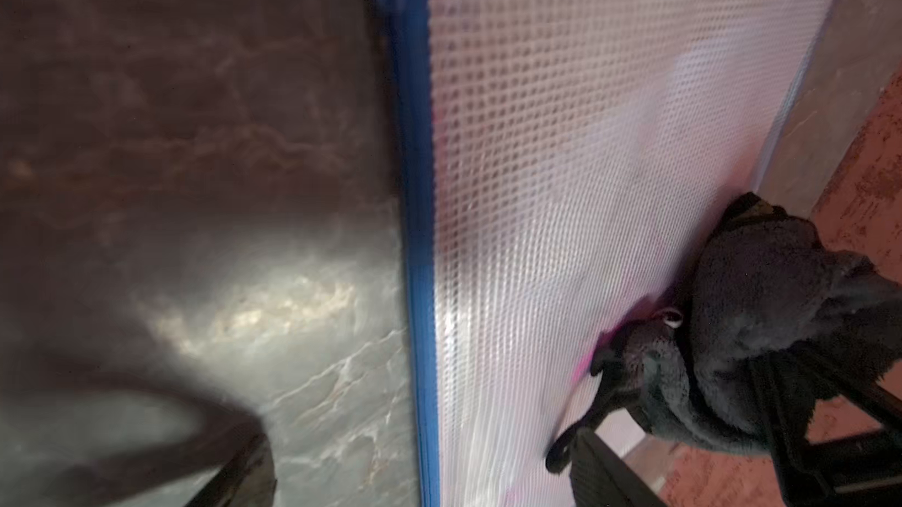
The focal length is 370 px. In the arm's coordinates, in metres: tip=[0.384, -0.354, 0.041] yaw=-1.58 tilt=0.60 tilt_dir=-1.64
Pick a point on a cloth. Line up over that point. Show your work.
Cloth: at (781, 294)
Spot straight below the gripper: (378, 382)
Gap right in the picture ≈ 0.187 m
Gap up in the picture ≈ -0.015 m (measured parallel to the ground, though from here the point appears above the landing spot)
Picture right, in the arm's axes = (cos(yaw), sin(yaw)) = (cos(-1.58), sin(-1.58)) = (-0.009, -1.000)
Picture up, in the arm's axes = (-sin(yaw), cos(yaw)) = (1.000, -0.009)
Move = gap right · picture right + gap up · picture up = 0.187 · (-0.009, -1.000) + (-0.015) · (1.000, -0.009) = (-0.017, -0.187) m
New position = tip + move = (0.384, -0.354) + (-0.017, -0.187) = (0.367, -0.541) m
Distance to move = √((-0.017)² + (-0.187)²) = 0.188 m
Lined up before the move (within 0.02 m)? 0.188 ≥ 0.02, so no
